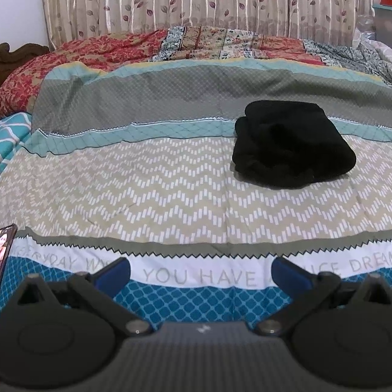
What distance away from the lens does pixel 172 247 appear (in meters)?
0.273

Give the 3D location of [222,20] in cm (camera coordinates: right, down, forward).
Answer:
(14.3, -101.7, 99.5)

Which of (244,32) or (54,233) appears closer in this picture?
(54,233)

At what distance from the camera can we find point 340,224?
0.263m

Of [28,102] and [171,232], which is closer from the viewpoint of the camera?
[171,232]

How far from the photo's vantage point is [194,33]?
843mm

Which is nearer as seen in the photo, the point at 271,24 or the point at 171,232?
the point at 171,232

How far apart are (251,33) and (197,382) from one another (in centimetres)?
115.7

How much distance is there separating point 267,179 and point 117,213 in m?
0.232

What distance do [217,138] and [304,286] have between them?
0.401 metres

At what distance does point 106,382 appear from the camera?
3.4 cm

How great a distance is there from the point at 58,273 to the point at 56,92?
2.188 ft

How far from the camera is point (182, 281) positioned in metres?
0.238

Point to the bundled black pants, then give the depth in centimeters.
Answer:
[290,145], 30.7 centimeters

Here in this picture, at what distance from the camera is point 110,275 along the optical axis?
0.112 metres

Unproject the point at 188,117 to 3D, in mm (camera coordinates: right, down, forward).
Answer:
(-20, -201, 549)

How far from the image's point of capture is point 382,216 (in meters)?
0.249

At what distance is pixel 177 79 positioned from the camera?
0.612 metres
